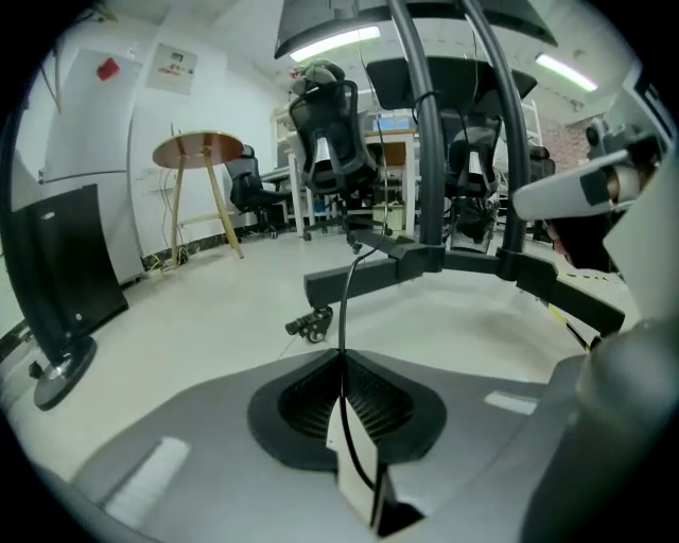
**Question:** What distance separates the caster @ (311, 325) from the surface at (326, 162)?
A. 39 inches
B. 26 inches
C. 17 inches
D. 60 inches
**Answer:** A

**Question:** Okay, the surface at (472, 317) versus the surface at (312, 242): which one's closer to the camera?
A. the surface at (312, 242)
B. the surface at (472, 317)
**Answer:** B

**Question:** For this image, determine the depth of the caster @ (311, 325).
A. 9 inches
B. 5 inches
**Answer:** A

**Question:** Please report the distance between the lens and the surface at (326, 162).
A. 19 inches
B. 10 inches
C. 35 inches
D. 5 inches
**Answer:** C

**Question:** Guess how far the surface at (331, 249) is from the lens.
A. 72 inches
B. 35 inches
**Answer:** B

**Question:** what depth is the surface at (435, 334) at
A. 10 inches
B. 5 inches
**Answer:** A

